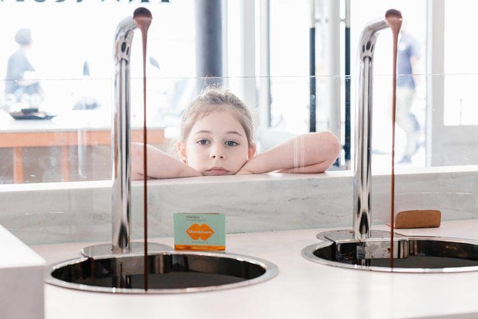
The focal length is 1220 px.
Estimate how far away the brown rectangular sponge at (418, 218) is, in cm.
228.4
